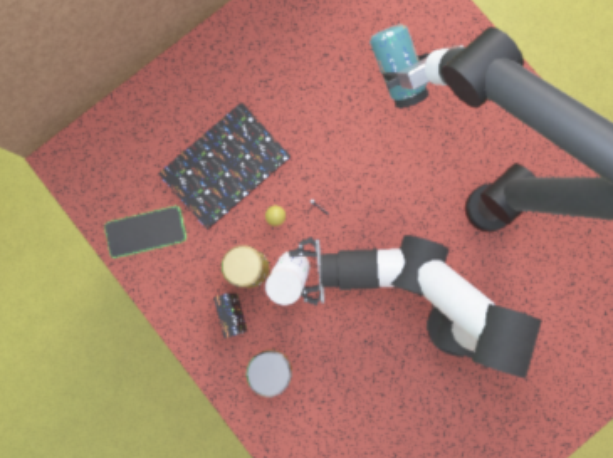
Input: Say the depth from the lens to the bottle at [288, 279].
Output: Close to 105.0 centimeters.
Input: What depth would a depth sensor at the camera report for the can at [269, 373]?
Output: It's 118.4 centimeters away.
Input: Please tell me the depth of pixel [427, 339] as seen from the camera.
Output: Estimated at 120.5 centimeters.
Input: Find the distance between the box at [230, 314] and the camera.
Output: I'd say 114.0 centimeters.
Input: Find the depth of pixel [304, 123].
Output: 126.9 centimeters or so.
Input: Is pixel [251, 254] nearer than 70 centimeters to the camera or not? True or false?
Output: False
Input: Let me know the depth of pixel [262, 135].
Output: It's about 126.0 centimeters away.
